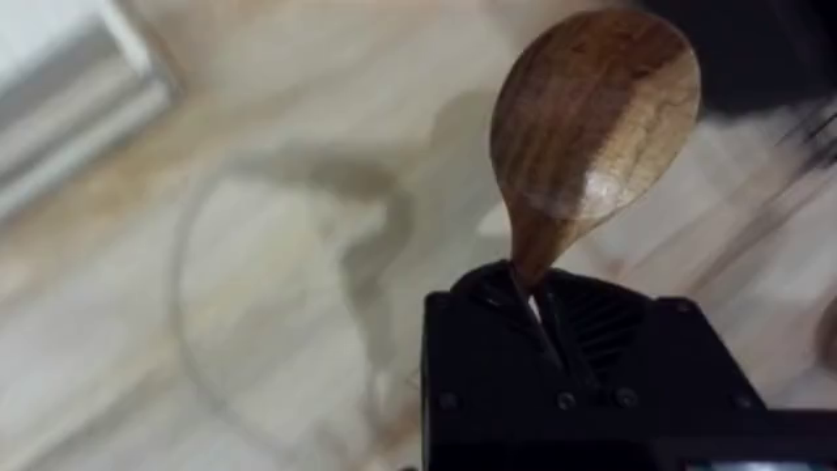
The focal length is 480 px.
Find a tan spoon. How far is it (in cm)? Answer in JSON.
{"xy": [599, 100], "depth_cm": 17.7}
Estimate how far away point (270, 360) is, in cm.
32.2
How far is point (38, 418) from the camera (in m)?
0.305
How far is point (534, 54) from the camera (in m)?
0.180
